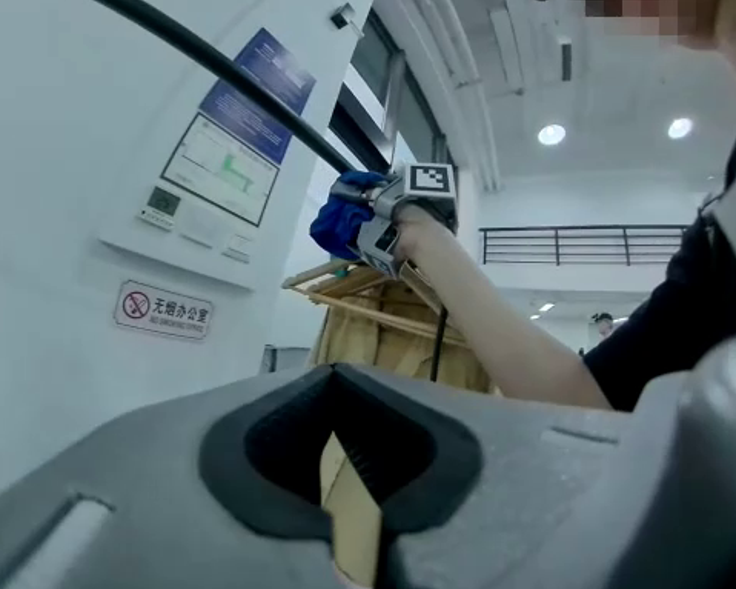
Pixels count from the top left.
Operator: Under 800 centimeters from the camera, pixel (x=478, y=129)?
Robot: Yes.
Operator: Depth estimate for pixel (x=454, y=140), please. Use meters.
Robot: 3.48 meters.
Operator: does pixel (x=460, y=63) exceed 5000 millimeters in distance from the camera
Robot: No.
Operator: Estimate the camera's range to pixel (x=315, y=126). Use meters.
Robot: 0.73 meters.
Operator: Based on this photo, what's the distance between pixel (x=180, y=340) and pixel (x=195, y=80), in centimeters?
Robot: 71 centimeters.
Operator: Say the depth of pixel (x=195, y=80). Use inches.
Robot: 14 inches.
